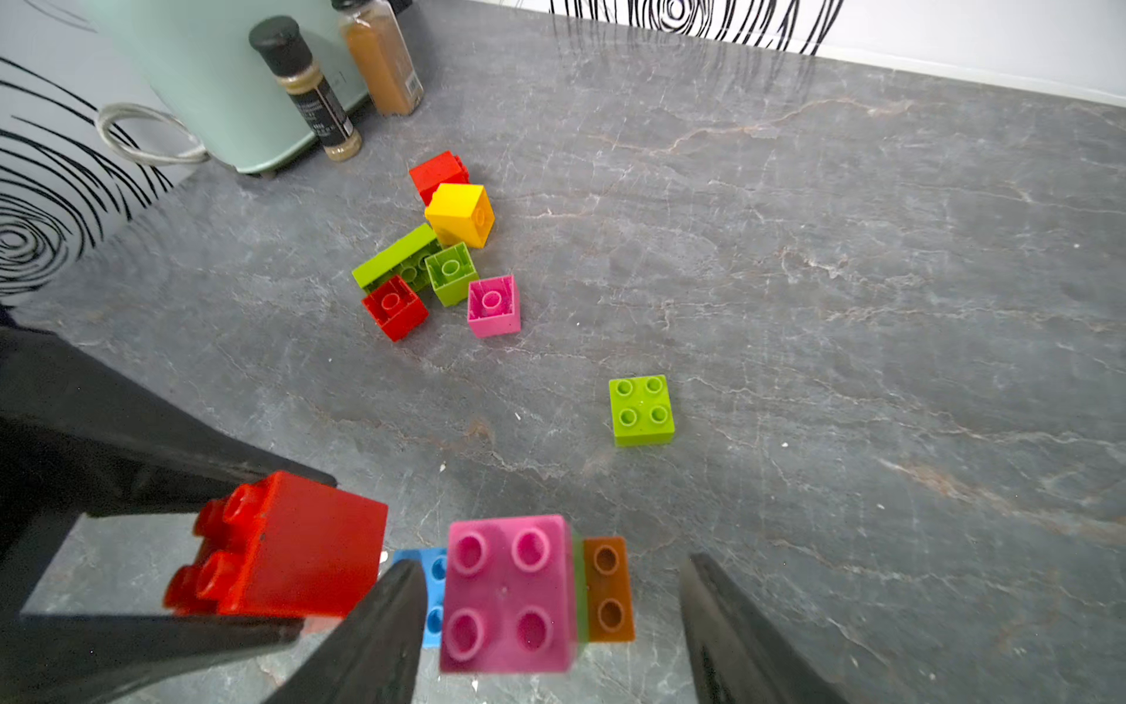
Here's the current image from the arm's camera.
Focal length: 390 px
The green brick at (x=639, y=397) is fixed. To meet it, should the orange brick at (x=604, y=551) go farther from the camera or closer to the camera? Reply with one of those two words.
Farther
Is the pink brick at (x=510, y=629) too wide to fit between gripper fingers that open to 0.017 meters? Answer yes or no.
Yes
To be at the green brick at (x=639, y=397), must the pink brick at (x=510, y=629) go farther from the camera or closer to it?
Farther
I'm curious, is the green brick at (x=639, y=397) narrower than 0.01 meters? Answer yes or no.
No
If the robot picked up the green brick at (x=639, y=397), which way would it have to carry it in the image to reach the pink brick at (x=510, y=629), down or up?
Down
